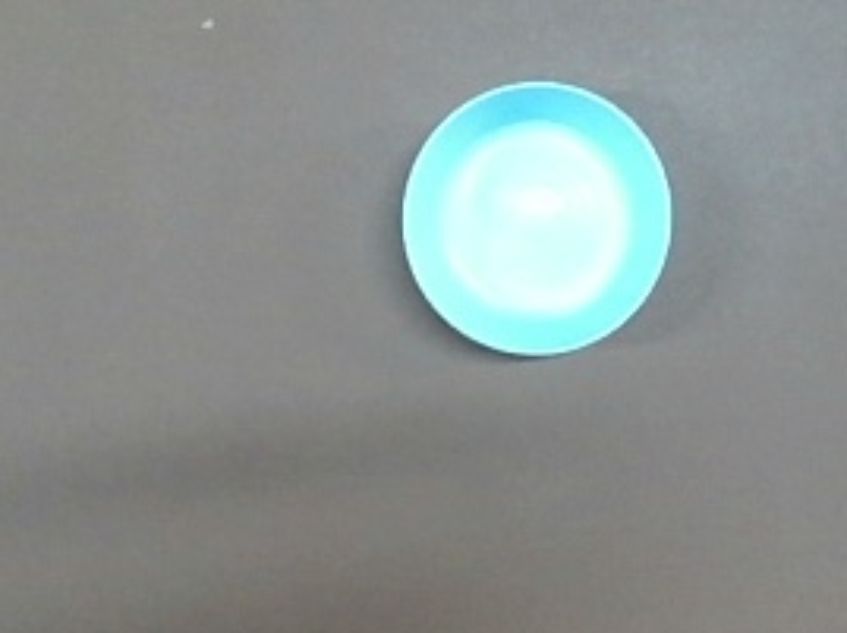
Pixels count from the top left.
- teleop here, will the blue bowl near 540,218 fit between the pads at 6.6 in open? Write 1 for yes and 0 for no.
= 1
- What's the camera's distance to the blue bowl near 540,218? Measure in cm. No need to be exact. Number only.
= 58
